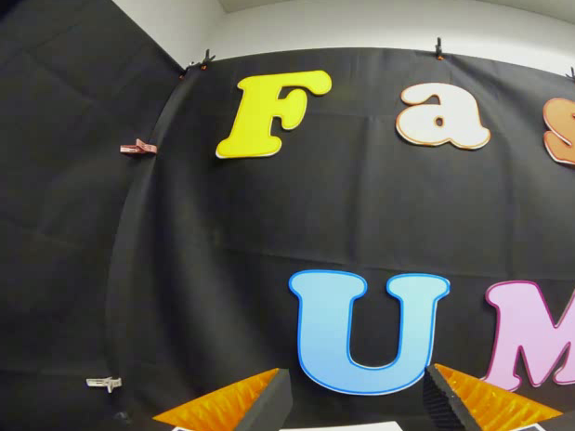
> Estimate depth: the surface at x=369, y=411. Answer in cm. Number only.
47.1
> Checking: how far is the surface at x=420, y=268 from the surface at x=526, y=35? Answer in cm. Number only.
109.3
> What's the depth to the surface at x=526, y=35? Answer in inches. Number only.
25.1
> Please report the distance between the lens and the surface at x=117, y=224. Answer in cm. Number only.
73.9
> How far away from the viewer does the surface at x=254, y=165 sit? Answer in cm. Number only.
72.0
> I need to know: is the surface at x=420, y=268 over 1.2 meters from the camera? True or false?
false
